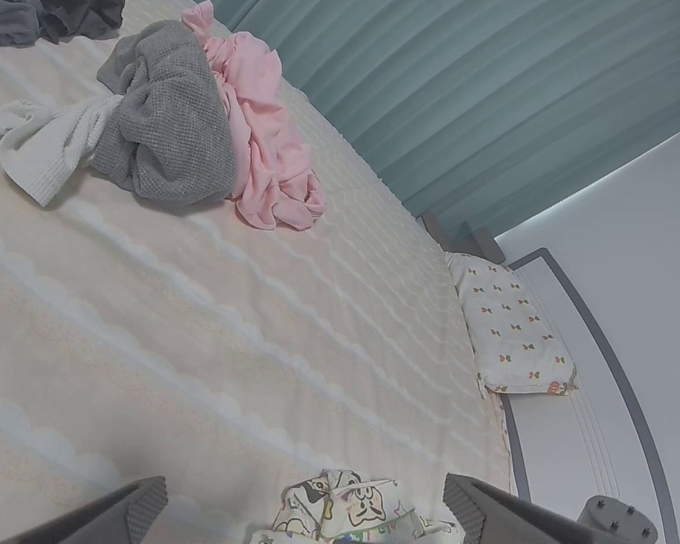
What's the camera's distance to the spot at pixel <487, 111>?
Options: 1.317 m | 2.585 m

1.317 m

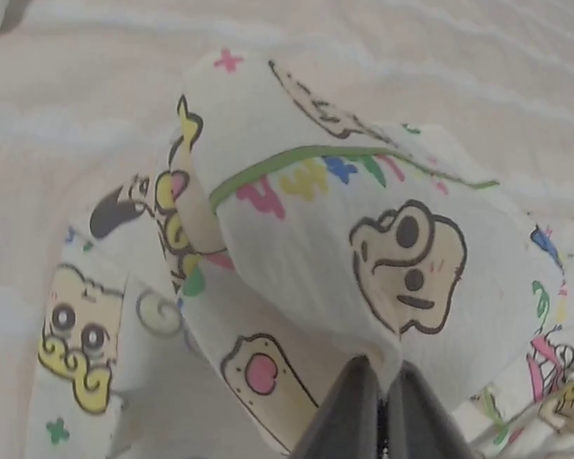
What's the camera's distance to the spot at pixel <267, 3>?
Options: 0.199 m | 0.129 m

0.199 m

